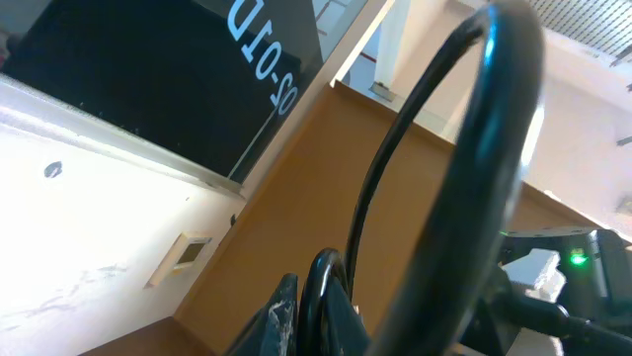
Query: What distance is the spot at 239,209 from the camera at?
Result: Approximately 89.3 cm.
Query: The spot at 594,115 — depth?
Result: Approximately 208.4 cm.
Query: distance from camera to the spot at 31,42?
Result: Approximately 30.1 cm.
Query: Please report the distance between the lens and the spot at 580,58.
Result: Approximately 190.0 cm.
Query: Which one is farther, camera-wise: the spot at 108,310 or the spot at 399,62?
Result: The spot at 399,62.
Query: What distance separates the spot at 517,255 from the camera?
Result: Approximately 20.9 cm.
